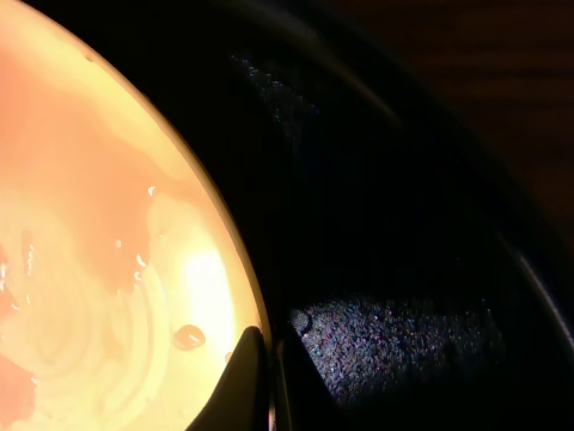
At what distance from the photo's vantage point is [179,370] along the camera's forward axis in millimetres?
114

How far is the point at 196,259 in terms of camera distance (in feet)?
0.343

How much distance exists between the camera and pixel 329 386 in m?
0.111

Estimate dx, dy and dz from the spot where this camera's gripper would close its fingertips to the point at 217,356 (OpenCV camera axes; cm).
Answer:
(-1.3, 0.6, 1.5)

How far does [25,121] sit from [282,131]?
0.245ft

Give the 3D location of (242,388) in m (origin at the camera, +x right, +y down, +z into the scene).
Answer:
(-0.008, 0.029, 0.064)

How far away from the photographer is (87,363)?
121 millimetres

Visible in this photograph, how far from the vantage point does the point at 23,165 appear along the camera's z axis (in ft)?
0.358

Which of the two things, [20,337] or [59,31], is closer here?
[59,31]

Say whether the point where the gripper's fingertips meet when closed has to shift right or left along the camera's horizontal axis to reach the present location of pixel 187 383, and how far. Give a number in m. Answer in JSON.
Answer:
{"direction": "left", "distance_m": 0.023}

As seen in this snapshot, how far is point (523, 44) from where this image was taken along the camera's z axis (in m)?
0.084

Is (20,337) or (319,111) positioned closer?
(319,111)

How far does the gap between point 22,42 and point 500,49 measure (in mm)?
117

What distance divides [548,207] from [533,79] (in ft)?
0.093

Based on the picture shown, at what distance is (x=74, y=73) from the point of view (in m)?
0.099

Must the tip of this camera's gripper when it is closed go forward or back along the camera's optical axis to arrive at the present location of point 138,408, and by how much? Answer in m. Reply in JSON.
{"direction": "forward", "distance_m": 0.027}

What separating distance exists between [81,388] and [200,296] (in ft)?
0.193

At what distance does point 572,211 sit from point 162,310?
10.6 centimetres

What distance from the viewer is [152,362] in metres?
0.116

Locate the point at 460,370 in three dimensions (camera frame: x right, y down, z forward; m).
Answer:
(0.044, 0.040, 0.102)

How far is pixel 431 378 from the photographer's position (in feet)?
0.344

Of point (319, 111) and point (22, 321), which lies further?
point (22, 321)

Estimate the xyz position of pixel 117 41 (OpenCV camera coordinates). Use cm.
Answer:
(-4.3, -4.4, 9.4)

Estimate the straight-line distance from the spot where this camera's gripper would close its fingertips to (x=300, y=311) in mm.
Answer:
17

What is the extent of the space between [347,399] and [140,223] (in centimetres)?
7.7
